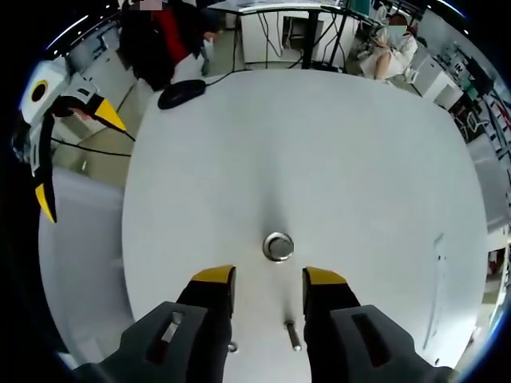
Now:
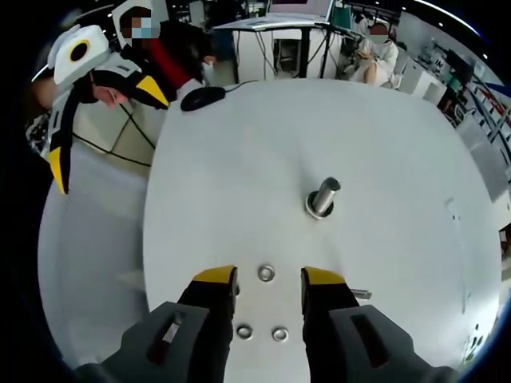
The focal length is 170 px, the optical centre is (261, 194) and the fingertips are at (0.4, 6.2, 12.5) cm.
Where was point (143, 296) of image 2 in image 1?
[126, 297]
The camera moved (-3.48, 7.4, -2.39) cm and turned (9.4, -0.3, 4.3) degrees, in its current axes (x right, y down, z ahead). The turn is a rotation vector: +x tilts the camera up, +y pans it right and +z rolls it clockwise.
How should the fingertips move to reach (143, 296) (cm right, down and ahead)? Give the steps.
Match in image 1: (126, 297)
Lens distortion: too large to triangulate
Depth: about 16.4 cm
Right of the camera: about -16.8 cm
Down from the camera: about 14.4 cm
Offset = (right, down, depth) - fingertips = (-16.8, 14.4, 16.4) - (0.4, 6.2, 12.5) = (-17.2, 8.2, 3.9) cm
Would the fingertips close on that exact spot? no
